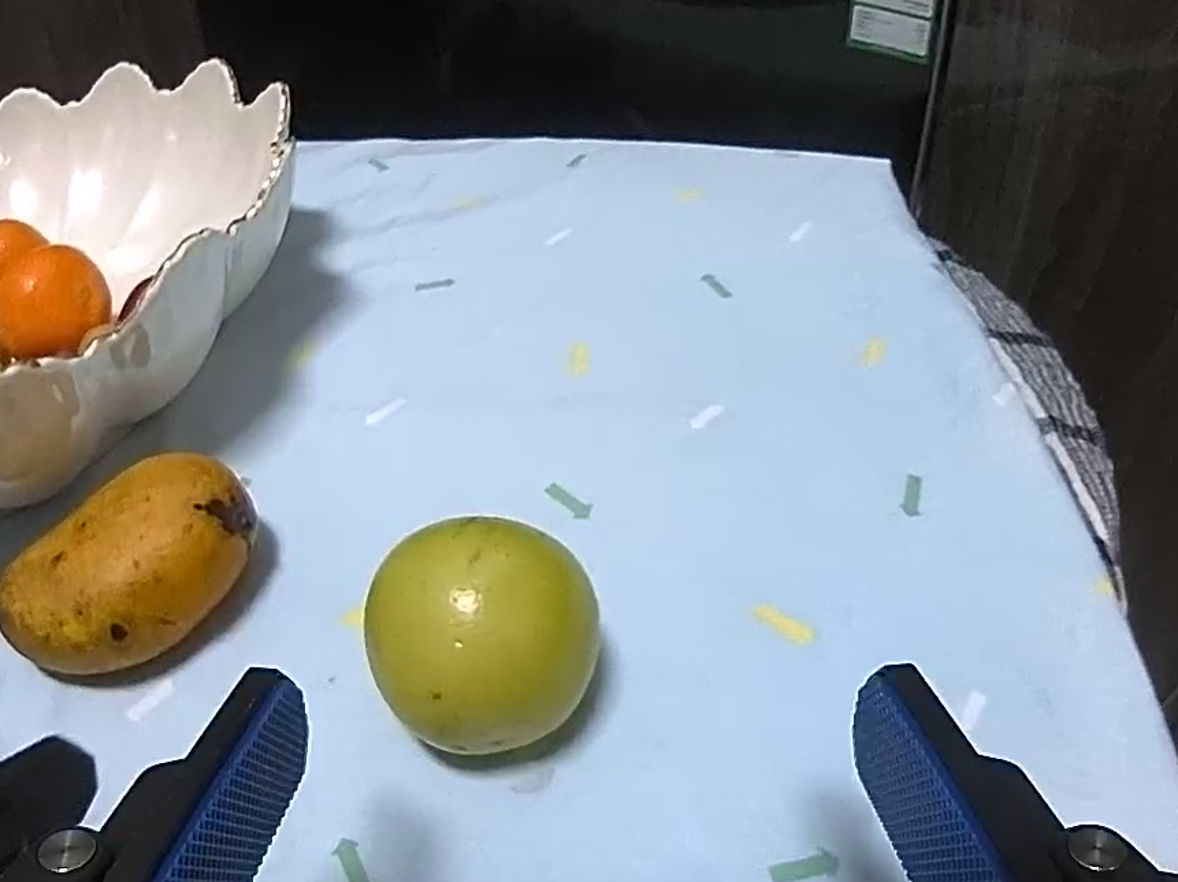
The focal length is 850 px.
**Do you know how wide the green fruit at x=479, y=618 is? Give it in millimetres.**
roughly 45 millimetres

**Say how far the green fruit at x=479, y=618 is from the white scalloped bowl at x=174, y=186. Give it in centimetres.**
roughly 27.4 centimetres

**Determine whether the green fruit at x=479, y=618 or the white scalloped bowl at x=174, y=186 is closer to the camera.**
the green fruit

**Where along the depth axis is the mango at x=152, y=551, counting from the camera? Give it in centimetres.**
roughly 17.7 centimetres

